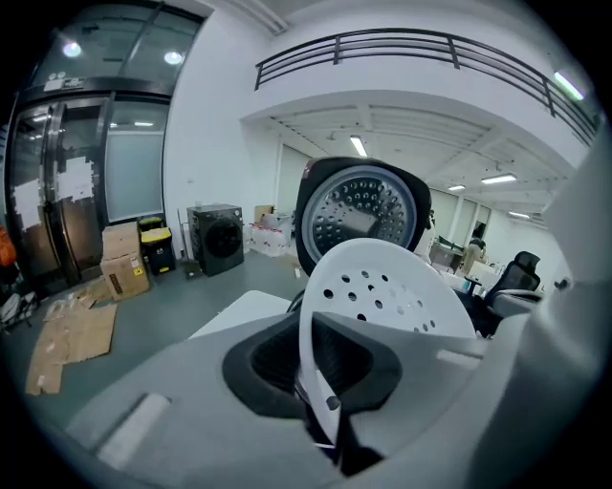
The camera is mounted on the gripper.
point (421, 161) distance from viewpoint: 288.6cm.
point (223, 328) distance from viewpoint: 37.0cm.
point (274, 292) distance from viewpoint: 161.2cm.
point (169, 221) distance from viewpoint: 164.2cm.
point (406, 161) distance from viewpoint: 327.0cm.
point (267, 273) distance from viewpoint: 195.6cm.
